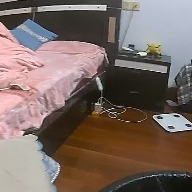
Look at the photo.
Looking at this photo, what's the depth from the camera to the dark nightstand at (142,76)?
Depth: 192.0 centimeters.
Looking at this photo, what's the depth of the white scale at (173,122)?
Depth: 178.6 centimeters.
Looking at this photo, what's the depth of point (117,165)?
Depth: 125.9 centimeters.
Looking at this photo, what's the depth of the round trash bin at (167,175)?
Depth: 40.6 centimeters.
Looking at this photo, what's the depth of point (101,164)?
Depth: 126.2 centimeters.
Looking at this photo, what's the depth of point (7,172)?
Depth: 42.0 centimeters.
